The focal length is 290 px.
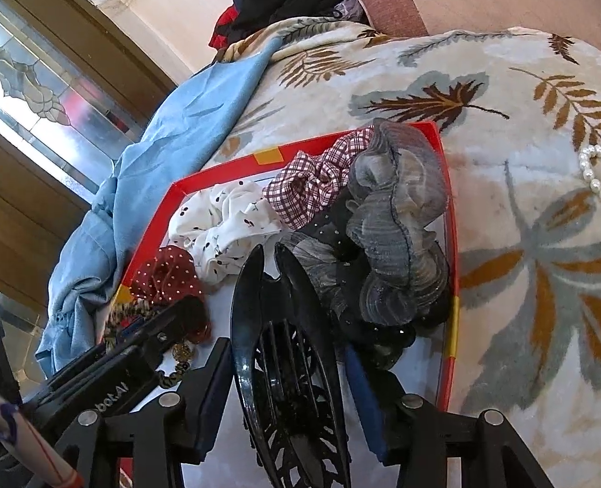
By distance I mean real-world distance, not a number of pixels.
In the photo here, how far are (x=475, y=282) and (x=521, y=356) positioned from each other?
1.83 inches

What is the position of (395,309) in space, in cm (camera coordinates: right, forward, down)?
(3.3, 9.3, 2.2)

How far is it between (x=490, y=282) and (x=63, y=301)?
43.3 cm

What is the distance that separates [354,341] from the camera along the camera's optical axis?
0.357ft

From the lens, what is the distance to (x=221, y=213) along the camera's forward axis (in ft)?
0.675

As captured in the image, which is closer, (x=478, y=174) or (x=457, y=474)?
(x=457, y=474)

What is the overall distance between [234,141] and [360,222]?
297 mm

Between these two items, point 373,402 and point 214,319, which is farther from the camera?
point 214,319

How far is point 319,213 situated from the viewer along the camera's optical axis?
0.157 meters

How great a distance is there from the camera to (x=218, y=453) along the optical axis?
0.131 m

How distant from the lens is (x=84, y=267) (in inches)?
10.70

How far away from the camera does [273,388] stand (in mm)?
100

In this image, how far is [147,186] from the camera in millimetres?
364

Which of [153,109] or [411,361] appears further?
[153,109]

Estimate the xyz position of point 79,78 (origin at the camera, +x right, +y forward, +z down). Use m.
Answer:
(-0.762, 0.656, -0.618)

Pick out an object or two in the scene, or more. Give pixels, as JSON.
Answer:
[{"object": "leaf-patterned blanket", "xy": [526, 103]}]

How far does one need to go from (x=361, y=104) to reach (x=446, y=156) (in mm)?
123

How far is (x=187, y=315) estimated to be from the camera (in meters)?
0.154
